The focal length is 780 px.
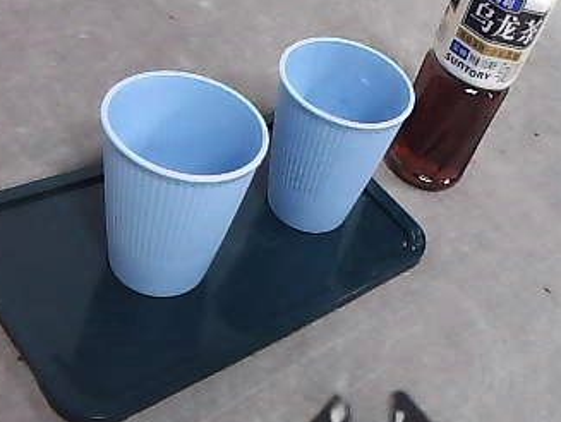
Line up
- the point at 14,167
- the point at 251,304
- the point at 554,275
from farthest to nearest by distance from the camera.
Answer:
the point at 554,275 → the point at 14,167 → the point at 251,304

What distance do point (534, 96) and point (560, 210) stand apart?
0.511 feet

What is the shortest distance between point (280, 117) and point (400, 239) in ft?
0.438

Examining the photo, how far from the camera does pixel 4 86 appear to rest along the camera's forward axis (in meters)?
0.563

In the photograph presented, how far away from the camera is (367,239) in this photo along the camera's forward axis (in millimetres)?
536

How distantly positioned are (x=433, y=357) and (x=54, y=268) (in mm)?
233

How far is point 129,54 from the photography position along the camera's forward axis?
622 millimetres

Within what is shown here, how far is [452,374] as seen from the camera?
477 millimetres

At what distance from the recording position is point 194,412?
422 millimetres

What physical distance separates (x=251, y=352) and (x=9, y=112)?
23.9 cm

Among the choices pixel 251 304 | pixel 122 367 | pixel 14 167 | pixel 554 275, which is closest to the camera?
pixel 122 367

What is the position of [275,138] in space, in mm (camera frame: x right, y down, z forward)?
(-3, -46, 494)

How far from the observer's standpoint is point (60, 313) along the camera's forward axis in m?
0.442

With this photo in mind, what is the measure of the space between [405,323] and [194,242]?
0.514 ft

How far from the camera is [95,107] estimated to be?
0.571 meters

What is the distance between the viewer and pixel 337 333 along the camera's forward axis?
0.479 m

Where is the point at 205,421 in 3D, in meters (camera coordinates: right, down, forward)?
(-0.040, 0.112, 0.419)

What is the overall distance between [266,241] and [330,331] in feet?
0.249

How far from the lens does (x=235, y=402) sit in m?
0.431

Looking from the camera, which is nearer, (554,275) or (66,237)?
(66,237)

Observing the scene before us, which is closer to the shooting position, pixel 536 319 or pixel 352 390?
pixel 352 390

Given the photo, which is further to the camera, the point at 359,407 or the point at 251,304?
the point at 251,304

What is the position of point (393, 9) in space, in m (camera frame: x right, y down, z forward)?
(0.112, -0.201, 0.772)
